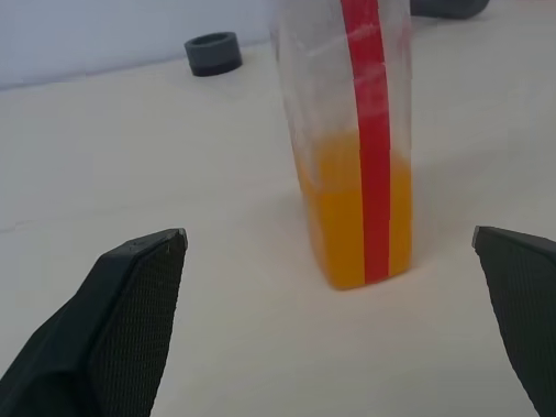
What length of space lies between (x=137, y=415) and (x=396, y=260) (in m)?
0.152

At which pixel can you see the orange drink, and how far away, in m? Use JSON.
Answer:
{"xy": [334, 214], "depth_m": 0.185}

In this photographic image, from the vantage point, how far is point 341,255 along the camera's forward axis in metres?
0.197

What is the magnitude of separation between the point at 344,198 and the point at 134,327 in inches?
4.80

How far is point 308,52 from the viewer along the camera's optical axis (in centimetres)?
15.1

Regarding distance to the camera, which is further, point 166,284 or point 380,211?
point 380,211

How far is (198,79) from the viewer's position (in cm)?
56.4

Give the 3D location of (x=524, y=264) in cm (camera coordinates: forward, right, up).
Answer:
(8.0, 4.7, -1.1)

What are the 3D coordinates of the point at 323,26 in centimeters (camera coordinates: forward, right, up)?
(14.5, 1.6, 6.1)

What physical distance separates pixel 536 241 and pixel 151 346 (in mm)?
75

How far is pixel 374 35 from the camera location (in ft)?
0.479

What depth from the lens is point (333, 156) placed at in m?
0.171

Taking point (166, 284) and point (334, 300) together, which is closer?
point (166, 284)

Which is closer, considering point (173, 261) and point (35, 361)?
point (35, 361)

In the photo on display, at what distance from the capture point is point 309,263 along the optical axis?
9.32 inches

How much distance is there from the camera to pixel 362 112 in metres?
0.160

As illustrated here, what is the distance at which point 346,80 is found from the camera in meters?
0.154

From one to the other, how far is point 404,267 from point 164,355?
0.146m
